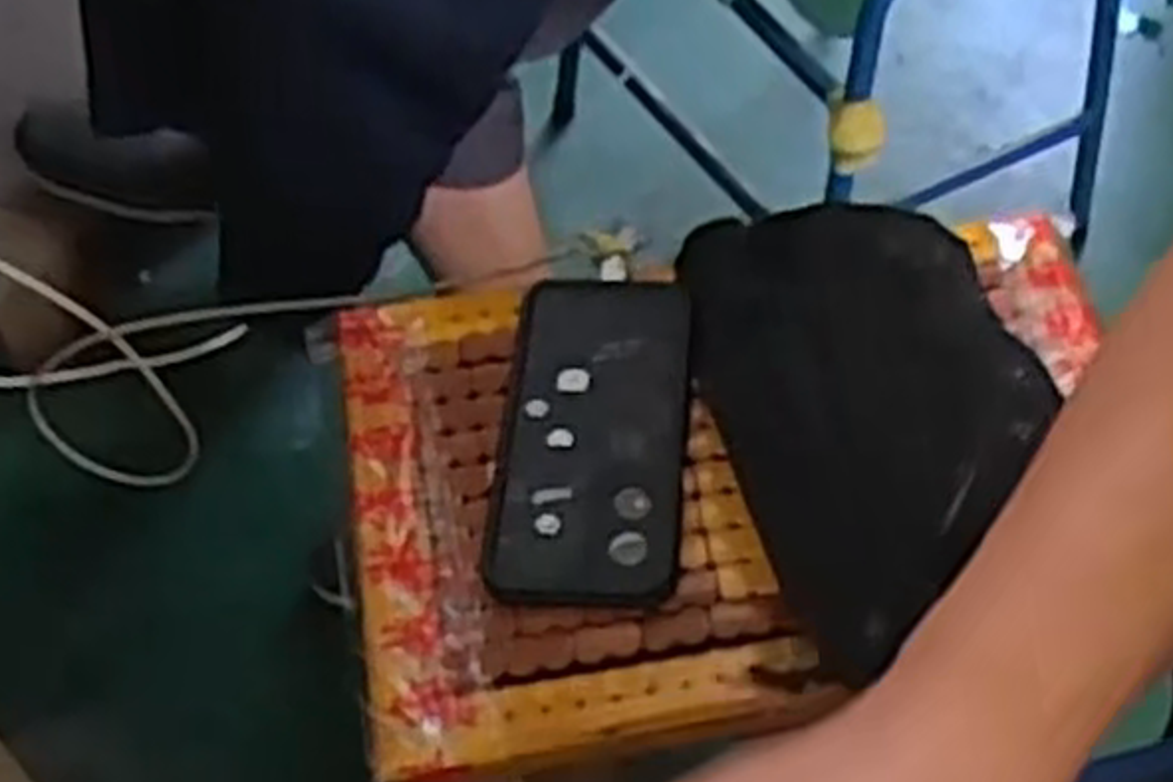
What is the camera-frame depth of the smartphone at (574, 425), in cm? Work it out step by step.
Edge pixels: (598, 280), (578, 609)
Actual span parallel to the image plane ≈ 14.5 cm
Span in pixels = sqrt((598 - 578)^2 + (609 - 280)^2) = 330 px
Focal length ≈ 1550 px
Distance = focal length * actual span / span in pixels = 1550 * 14.5 / 330 = 68.1 cm
